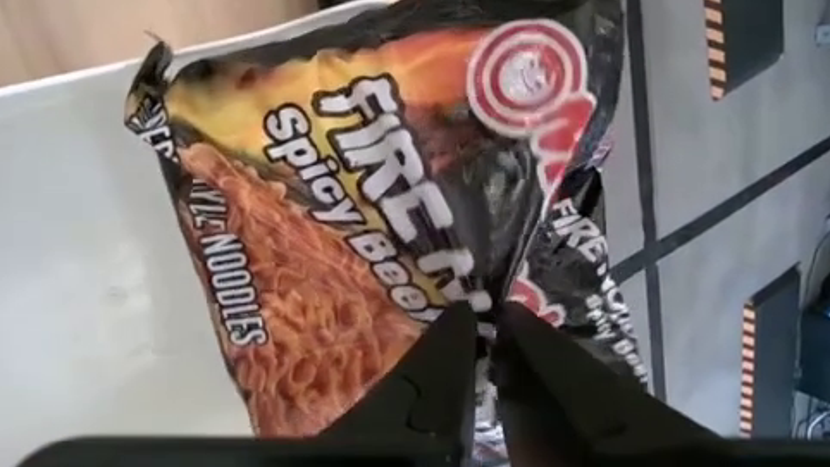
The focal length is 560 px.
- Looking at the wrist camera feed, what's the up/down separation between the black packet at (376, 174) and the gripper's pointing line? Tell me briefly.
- 1.1 inches up.
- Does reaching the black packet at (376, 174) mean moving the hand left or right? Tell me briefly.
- Left, that's it.
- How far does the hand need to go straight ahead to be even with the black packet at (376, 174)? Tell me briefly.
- 0.3 inches more.
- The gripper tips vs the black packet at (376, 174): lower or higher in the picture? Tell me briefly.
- In the picture, the gripper tips appear lower than the black packet at (376, 174).
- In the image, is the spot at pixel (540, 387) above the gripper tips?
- No.
